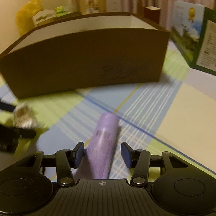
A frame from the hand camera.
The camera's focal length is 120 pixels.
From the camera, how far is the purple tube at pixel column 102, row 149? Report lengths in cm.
12.6cm
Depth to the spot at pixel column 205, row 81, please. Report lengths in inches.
10.4in
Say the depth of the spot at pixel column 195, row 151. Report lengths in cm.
15.3cm
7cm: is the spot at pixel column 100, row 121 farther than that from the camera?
yes
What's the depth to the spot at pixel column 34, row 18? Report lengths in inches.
36.5in
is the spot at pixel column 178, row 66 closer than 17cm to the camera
no
